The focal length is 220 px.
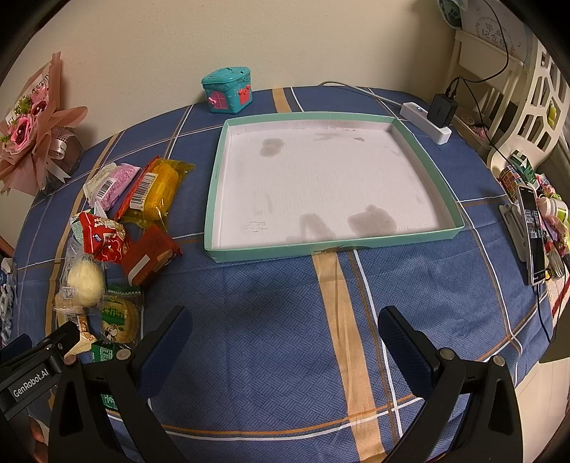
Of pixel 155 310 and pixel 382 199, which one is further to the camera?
pixel 382 199

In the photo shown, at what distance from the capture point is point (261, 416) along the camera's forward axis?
145mm

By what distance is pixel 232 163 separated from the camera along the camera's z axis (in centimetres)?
28.7

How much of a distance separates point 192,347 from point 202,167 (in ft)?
0.787

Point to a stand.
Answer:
(514, 233)

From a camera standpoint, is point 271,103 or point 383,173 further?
point 271,103

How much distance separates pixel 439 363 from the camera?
0.055m

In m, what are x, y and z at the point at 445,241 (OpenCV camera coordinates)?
(0.200, -0.004, 0.218)

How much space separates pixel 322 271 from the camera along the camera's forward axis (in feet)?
0.687

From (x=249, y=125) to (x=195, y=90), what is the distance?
241mm

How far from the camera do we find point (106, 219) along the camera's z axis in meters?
0.192

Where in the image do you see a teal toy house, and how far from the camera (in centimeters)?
[227,90], 31.8 centimeters

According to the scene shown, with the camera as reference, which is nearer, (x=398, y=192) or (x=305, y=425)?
(x=305, y=425)

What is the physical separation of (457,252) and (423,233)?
71 mm

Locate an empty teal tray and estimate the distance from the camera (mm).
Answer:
[423,233], 202 mm

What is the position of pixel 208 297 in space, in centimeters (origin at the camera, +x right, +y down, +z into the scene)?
(-7.4, 5.2, 20.1)

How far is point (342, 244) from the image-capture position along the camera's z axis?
0.209 m

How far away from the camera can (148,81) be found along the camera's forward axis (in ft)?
1.073

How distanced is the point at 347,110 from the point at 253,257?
346 millimetres

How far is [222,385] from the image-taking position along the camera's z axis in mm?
160
